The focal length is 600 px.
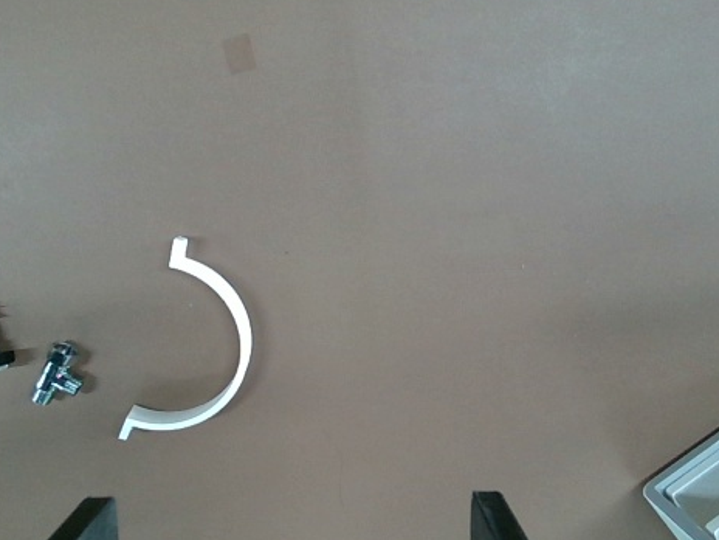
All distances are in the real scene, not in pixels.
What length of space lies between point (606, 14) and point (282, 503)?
0.537 metres

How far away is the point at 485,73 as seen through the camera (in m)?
0.530

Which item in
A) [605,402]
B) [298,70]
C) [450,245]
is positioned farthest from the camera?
[605,402]

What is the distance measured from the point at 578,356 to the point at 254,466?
328 mm

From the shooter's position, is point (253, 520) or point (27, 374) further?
point (253, 520)

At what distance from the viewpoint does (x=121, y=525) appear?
574mm

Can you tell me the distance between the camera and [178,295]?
54.2 centimetres

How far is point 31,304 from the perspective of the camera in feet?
1.751

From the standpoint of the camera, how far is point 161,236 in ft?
1.747

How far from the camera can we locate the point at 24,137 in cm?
51.1

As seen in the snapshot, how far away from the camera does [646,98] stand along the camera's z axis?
54.3 cm

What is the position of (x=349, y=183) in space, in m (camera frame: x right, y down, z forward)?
(-0.009, -0.076, 0.537)

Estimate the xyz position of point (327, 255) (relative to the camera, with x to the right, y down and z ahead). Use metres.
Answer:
(-0.029, -0.013, 0.546)

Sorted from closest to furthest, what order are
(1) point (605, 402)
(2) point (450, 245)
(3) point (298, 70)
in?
(3) point (298, 70), (2) point (450, 245), (1) point (605, 402)

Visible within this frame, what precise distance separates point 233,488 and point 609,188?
0.453 meters

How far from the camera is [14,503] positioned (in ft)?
1.847

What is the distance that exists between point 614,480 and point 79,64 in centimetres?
63.4

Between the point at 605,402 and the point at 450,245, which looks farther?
the point at 605,402

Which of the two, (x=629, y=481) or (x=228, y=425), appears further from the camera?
(x=629, y=481)

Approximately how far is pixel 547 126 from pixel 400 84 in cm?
13.6

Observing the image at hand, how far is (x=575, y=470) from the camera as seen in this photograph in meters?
0.598

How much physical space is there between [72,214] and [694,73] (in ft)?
1.859

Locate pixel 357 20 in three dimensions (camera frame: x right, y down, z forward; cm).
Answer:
(-0.2, -21.2, 51.6)
